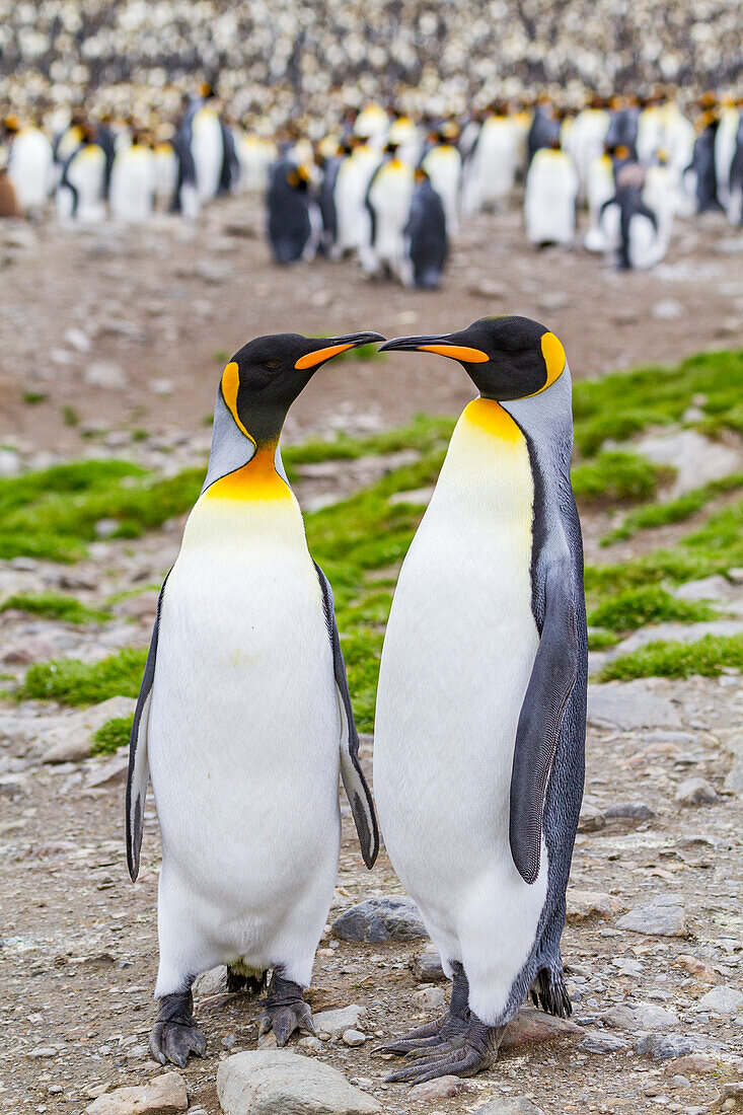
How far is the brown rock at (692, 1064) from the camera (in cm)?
269.7
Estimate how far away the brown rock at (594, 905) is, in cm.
350.2
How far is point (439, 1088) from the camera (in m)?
2.64
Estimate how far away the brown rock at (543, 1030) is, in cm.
287.7
